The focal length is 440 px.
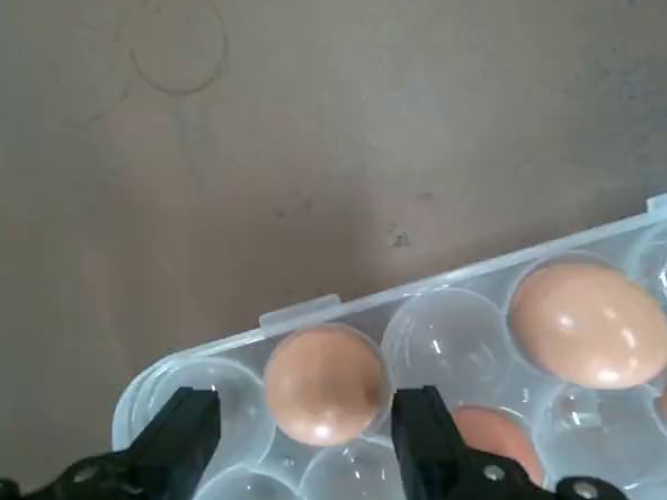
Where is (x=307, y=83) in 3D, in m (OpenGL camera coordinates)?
(-0.011, 0.070, -0.186)

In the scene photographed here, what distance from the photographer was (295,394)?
145mm

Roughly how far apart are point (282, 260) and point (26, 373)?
13.0 cm

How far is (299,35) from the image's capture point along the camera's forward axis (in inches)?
7.27

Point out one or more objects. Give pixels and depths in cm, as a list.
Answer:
- end egg [325,384]: 14.4 cm

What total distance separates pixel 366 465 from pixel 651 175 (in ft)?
0.565

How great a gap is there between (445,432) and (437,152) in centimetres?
11.9

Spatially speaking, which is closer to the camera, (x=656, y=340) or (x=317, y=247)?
(x=656, y=340)

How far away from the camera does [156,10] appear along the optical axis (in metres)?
0.186

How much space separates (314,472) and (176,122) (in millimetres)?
158

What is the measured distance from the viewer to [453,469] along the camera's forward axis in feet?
0.307

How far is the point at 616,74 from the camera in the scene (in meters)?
0.181

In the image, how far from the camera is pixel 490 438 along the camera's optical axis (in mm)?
154

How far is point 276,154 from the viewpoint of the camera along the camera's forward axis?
18.8 centimetres

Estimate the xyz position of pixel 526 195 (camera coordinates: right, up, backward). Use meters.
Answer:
(0.082, 0.023, -0.185)

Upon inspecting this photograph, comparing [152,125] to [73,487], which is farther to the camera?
[152,125]

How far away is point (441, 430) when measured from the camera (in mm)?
106

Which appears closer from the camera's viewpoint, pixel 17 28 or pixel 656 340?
pixel 656 340
